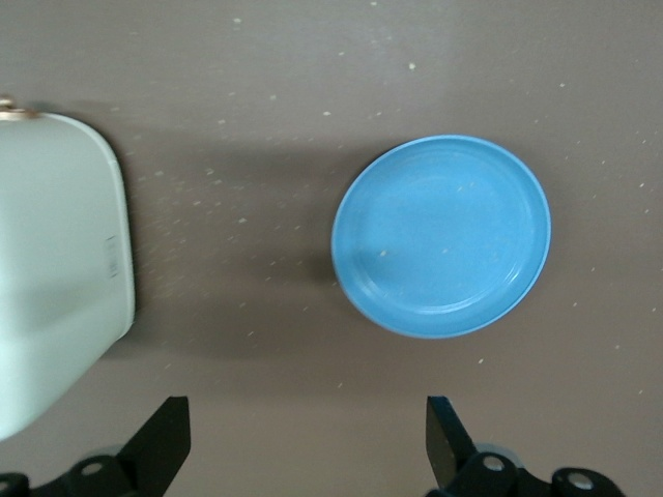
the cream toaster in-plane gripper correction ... Left by 19.2cm, then up by 4.0cm.
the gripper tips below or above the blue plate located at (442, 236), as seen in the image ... Below.
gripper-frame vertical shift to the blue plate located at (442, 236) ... Up by 5.9cm.
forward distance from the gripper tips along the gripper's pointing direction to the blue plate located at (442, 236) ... 22.6cm.
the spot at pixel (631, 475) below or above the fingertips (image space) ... Below.
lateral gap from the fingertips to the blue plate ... Right by 11.3cm.
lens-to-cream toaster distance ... 28.5cm.
